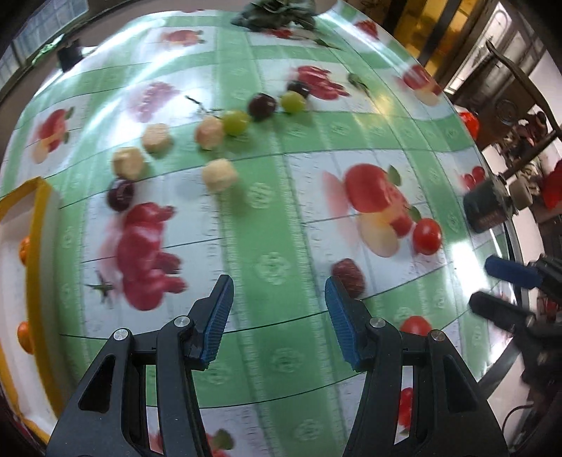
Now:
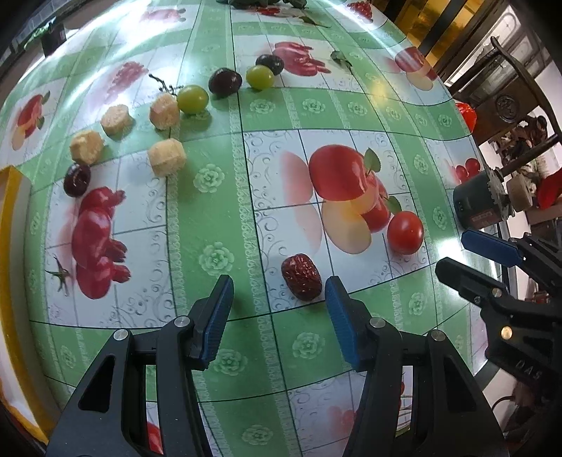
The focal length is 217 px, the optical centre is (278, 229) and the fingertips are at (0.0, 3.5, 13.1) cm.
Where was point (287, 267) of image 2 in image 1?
[337, 270]
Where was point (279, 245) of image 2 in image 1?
[326, 252]
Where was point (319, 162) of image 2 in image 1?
[351, 179]
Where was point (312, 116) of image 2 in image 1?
[341, 138]
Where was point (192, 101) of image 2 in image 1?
[235, 123]
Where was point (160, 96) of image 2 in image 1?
[205, 118]
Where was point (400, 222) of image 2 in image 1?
[422, 228]
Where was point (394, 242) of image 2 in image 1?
[418, 245]
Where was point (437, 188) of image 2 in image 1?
[449, 196]
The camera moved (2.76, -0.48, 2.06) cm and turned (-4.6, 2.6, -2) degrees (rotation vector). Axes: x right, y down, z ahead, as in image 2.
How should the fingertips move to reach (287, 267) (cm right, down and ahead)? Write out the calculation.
Same point in image 1: (337, 270)
Lens distortion: small
Without the rotation = (337, 270) rotated by (4.6, -2.6, 2) degrees = (325, 254)
Parallax in x = 325 - 287 = 38 px
Pixels from centre = 325 - 278 = 47 px
Depth = (focal length * move right - pixels from centre * move ahead) / parallax = (217 * 2.76 - 47 * 2.06) / 38 = (598.92 - 96.82) / 38 = 502.1 / 38 = 13.2 cm
Right of the camera = (x - centre x) * depth / focal length = (287 - 278) * 13.2 / 217 = 0.5 cm
Down from the camera = (y - centre y) * depth / focal length = (267 - 229) * 13.2 / 217 = 2.3 cm
From the fingertips = (right, down, depth) - fingertips = (0.5, 2.3, 13.2) - (0.0, 3.5, 13.1) = (0.5, -1.2, 0.1) cm
Between the fingers? maybe
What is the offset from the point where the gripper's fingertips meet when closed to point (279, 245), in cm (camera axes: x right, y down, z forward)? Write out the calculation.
Same point in image 1: (326, 252)
Lens distortion: small
Without the rotation = (326, 252) rotated by (4.6, -2.6, 2) degrees = (315, 236)
Parallax in x = 315 - 279 = 36 px
Pixels from centre = 315 - 278 = 37 px
Depth = (focal length * move right - pixels from centre * move ahead) / parallax = (217 * 2.76 - 37 * 2.06) / 36 = (598.92 - 76.22) / 36 = 522.7 / 36 = 14.5 cm
Right of the camera = (x - centre x) * depth / focal length = (279 - 278) * 14.5 / 217 = 0.1 cm
Down from the camera = (y - centre y) * depth / focal length = (245 - 229) * 14.5 / 217 = 1.1 cm
From the fingertips = (right, down, depth) - fingertips = (0.1, 1.1, 14.5) - (0.0, 3.5, 13.1) = (0.1, -2.4, 1.4) cm
Between the fingers? no
